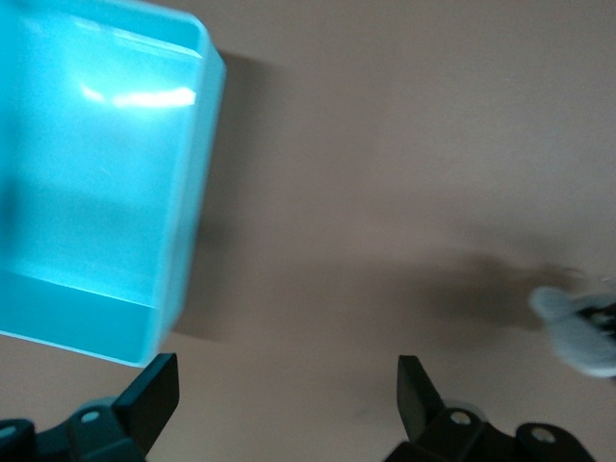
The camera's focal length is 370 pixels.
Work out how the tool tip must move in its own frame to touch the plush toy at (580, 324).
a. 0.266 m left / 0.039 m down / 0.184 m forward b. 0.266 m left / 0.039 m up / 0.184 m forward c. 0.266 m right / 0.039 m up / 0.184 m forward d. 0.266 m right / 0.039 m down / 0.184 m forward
d.

